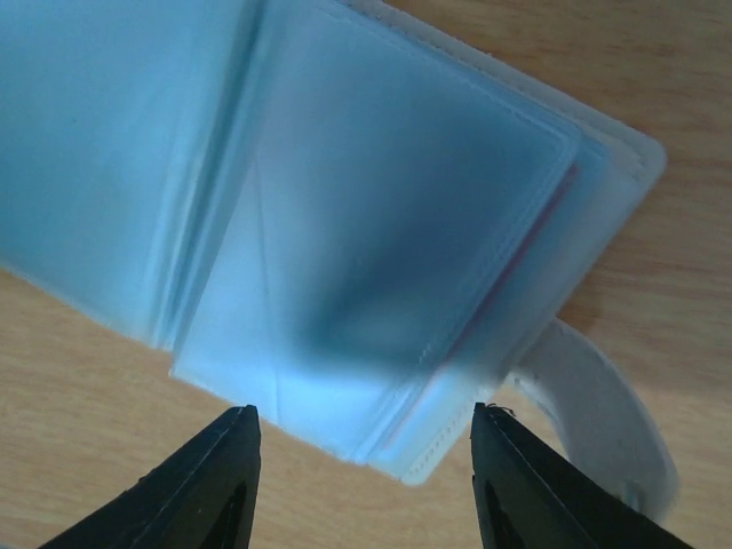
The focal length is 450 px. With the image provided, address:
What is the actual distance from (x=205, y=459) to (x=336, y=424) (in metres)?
0.053

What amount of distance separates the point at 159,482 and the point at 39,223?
3.54 inches

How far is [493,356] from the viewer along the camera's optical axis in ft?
0.341

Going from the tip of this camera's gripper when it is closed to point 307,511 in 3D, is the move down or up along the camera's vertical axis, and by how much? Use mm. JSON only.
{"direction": "down", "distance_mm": 45}

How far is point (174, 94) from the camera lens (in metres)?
0.094

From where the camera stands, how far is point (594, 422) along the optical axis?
89 millimetres

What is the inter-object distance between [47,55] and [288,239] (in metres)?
0.066

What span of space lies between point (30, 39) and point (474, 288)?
0.111 m

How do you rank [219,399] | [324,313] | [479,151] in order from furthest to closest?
[219,399]
[324,313]
[479,151]

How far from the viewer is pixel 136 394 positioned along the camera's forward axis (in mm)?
141

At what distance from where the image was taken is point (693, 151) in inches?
3.29

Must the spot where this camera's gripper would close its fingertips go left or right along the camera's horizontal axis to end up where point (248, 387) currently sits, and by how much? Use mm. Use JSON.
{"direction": "left", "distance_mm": 31}

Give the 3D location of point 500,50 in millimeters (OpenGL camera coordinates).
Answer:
(26, 41, -83)

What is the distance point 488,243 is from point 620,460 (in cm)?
4.7

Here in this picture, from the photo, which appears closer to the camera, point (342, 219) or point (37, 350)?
point (342, 219)

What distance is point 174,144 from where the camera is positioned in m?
0.098

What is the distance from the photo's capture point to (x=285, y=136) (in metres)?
0.093

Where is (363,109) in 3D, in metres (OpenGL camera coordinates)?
(0.000, 0.032, -0.089)

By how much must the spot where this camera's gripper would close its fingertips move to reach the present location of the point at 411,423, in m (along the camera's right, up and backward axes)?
(0.012, -0.005, -0.019)

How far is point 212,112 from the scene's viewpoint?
94mm

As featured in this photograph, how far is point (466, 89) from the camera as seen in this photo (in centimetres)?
8.4

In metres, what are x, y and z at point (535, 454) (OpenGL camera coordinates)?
(0.027, -0.028, -0.069)

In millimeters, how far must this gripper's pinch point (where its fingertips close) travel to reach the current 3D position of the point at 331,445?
30

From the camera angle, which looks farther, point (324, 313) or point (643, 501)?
point (324, 313)

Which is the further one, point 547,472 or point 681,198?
point 681,198

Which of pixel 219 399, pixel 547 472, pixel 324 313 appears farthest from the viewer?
pixel 219 399
